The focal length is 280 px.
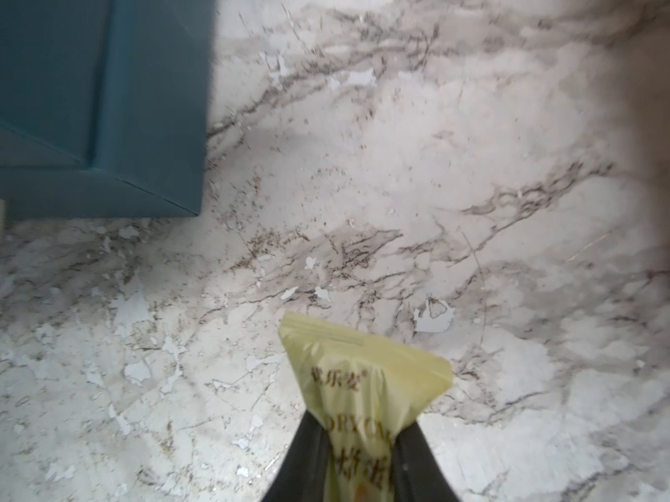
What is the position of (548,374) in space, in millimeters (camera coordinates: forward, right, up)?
(158, 125, -68)

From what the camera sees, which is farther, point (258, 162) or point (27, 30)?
point (258, 162)

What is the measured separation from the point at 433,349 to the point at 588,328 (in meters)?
0.093

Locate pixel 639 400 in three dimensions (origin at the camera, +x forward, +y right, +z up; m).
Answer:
(0.152, 0.175, -0.081)

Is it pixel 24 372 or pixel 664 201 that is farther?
pixel 24 372

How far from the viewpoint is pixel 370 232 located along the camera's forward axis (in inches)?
6.93

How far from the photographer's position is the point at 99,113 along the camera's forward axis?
11.6 cm

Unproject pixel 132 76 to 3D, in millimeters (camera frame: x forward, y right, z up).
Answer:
(131, -90, 73)

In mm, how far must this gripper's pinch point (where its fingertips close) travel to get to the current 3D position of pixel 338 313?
78

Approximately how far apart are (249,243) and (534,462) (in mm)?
205

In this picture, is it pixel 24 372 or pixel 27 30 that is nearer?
pixel 27 30

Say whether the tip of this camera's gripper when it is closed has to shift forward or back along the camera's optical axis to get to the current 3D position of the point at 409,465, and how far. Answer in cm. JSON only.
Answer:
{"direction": "back", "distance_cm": 3.0}

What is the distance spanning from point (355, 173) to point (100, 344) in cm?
18.7

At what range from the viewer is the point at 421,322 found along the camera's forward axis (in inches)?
6.58

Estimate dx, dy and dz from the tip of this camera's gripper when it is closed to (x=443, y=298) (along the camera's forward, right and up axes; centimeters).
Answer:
(7.2, 6.0, 2.3)

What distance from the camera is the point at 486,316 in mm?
165

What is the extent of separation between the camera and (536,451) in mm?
154

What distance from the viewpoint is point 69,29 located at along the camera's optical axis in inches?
4.06

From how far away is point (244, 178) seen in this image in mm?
187

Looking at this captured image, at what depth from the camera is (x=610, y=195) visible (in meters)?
0.166

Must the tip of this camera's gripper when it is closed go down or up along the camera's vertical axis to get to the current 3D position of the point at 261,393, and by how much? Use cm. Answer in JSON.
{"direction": "down", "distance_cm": 2.8}

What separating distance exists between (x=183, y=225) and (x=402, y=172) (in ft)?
0.473

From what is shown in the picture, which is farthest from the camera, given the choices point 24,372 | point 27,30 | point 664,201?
point 24,372

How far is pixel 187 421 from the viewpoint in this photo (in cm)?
17.2

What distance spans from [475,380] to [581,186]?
0.132m

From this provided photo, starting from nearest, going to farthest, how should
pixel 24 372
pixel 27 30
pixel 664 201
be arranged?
pixel 27 30
pixel 664 201
pixel 24 372

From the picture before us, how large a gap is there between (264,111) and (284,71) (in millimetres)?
30
